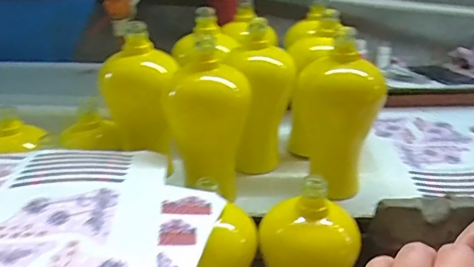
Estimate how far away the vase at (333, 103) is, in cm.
60.3
